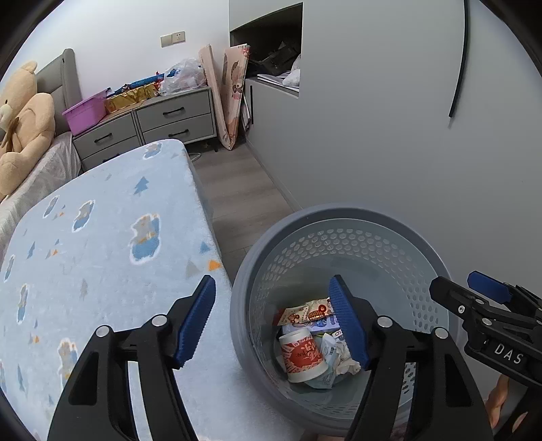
Between the spot at x=419, y=347 and the spot at x=134, y=183, the object deeper in the scene is the spot at x=134, y=183.
From the spot at x=210, y=144 to the spot at x=265, y=213 it is 75 cm.
The estimated distance from the spot at x=149, y=202 to the spot at x=322, y=315 is 36 cm.
Ranking the spot at x=322, y=315 and the spot at x=149, y=202 by depth, the farther comes out as the spot at x=322, y=315.
The spot at x=149, y=266 sits 22 cm from the camera.
Looking at the spot at x=210, y=144 and the spot at x=265, y=213, the camera sits closer to the spot at x=265, y=213.
